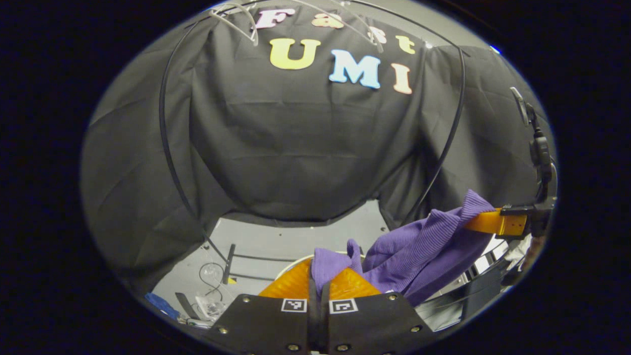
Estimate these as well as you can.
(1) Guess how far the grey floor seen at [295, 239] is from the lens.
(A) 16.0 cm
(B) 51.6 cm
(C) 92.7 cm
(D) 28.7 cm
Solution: (C) 92.7 cm
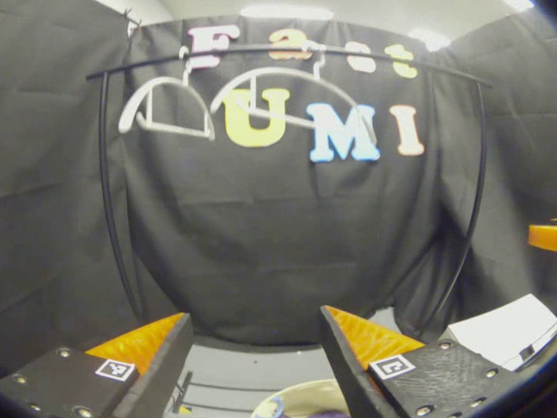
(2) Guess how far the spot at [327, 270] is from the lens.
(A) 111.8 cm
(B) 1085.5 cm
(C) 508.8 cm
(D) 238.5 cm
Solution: (A) 111.8 cm
